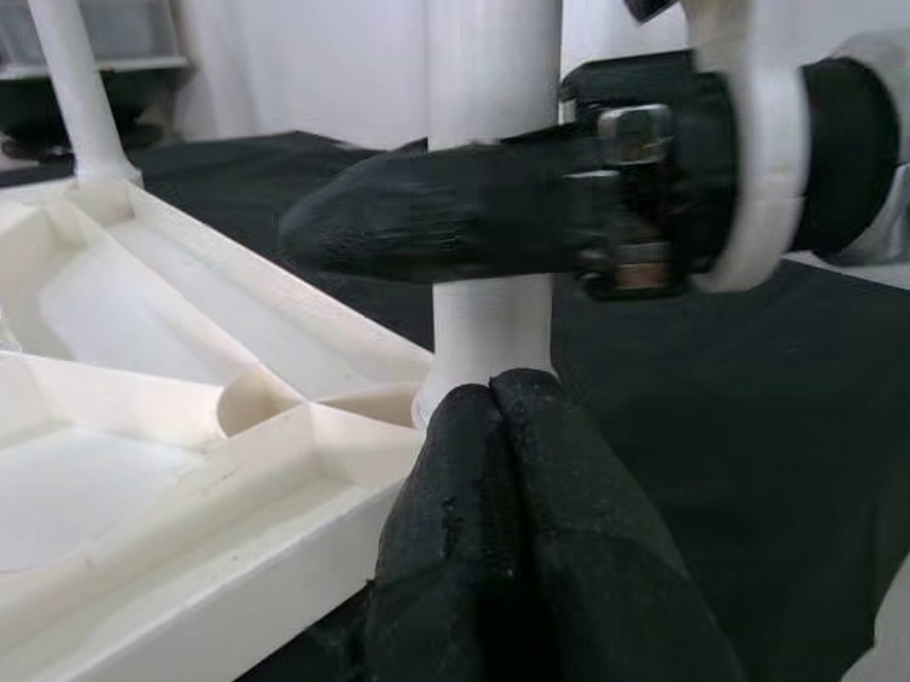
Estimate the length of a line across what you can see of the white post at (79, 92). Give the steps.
Physical size ≈ 4.1 cm
Endpoints: (58, 100), (102, 84)
Size in pixels = sqrt((102 - 58)^2 + (100 - 84)^2) = 47 px
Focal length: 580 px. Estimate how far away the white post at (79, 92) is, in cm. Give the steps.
Depth = focal length * physical size / size in pixels = 580 * 4.1 / 47 = 50.6 cm
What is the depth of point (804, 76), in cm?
13.2
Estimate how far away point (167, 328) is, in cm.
33.5
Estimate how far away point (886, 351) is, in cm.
33.6
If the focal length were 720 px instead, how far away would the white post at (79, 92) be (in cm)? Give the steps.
Depth = focal length * physical size / size in pixels = 720 * 4.1 / 47 = 62.8 cm
